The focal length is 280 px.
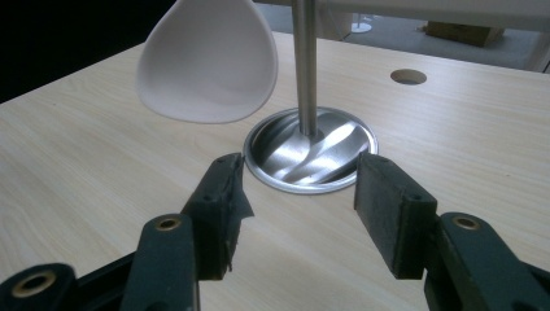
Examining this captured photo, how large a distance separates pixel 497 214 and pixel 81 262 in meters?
0.36

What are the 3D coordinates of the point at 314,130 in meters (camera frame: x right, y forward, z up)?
(0.043, 0.303, 0.027)

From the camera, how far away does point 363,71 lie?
16.87 inches

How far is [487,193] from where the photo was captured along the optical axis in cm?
24.8

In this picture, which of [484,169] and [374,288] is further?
[484,169]

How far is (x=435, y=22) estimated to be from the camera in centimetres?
192.6

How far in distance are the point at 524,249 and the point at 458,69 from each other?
0.29m

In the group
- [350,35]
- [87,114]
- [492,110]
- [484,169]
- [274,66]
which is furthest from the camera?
[350,35]

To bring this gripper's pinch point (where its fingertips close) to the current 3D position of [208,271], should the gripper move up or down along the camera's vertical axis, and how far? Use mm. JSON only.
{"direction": "down", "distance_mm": 25}

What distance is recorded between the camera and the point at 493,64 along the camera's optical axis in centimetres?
165.2

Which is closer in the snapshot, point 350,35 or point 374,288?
point 374,288

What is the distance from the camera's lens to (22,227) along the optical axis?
0.28 m

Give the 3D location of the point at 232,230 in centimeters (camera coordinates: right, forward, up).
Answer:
(-1.2, 8.1, -2.1)

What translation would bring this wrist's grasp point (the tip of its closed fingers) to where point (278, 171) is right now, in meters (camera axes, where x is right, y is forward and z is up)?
(-0.005, 0.175, -0.010)

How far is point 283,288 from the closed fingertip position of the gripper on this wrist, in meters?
0.13

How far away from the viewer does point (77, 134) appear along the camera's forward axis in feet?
1.28

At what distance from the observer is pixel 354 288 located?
0.665ft

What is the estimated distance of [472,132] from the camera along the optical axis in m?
0.31

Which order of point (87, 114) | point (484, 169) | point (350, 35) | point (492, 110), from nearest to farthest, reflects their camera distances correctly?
point (484, 169), point (492, 110), point (87, 114), point (350, 35)

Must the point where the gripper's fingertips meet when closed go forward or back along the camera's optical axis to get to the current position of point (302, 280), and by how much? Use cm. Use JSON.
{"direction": "forward", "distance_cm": 9.9}

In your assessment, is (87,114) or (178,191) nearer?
(178,191)

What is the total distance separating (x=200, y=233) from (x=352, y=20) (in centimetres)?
247.6

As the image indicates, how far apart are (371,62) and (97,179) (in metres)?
0.42

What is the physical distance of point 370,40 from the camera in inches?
80.74

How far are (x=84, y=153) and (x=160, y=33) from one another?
229mm

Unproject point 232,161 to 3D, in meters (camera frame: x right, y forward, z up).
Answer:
(-0.014, 0.095, -0.002)

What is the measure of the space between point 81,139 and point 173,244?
1.317 feet
